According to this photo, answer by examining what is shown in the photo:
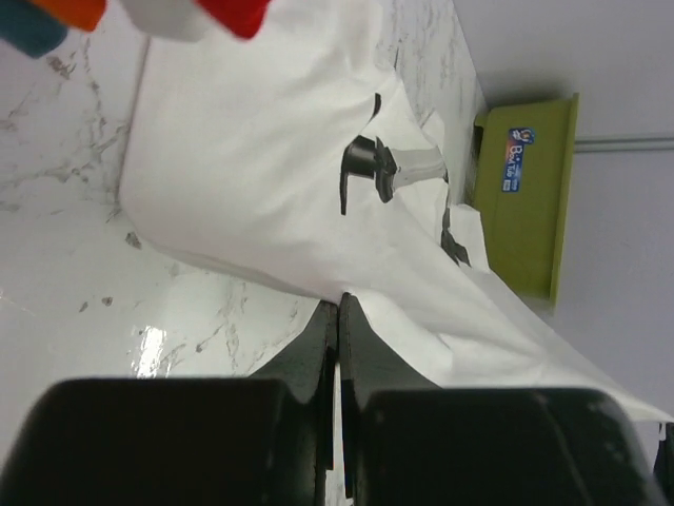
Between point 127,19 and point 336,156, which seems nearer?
point 127,19

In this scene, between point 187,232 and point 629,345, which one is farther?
point 629,345

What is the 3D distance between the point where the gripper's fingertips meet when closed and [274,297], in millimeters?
180

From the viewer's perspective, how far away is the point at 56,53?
179 millimetres

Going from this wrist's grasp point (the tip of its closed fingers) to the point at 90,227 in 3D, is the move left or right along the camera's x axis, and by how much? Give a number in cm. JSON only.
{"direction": "left", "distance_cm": 12.1}

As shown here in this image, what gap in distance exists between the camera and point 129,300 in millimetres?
218

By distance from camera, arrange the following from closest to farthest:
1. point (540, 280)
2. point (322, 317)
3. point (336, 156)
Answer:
point (322, 317) < point (336, 156) < point (540, 280)

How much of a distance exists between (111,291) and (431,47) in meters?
0.516

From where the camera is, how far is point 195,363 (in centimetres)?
26.1

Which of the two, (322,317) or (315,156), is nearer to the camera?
(322,317)

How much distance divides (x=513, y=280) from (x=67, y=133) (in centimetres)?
64.6

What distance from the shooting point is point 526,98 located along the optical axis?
80.1 centimetres

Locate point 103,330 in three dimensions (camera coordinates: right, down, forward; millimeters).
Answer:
(-121, 38, 208)

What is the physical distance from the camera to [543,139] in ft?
2.266

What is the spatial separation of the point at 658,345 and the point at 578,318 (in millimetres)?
137

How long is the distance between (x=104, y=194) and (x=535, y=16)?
663 mm

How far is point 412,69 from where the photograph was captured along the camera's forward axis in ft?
1.673

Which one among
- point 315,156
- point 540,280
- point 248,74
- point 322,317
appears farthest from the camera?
point 540,280

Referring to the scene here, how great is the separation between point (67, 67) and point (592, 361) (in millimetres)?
921

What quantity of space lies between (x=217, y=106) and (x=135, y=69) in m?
0.054

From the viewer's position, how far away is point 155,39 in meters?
0.219

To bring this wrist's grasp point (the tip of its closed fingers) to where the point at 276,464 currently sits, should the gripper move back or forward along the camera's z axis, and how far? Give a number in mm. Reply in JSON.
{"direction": "back", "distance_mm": 111}

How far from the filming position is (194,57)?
0.785 ft

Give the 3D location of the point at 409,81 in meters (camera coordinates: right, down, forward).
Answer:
(0.081, -0.211, 0.503)

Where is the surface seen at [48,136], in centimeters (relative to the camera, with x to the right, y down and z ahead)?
(-13.0, -5.2, 18.0)

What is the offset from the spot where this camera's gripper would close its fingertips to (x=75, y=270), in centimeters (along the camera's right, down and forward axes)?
(-12.5, -1.1, 4.5)

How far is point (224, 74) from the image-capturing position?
0.851 feet
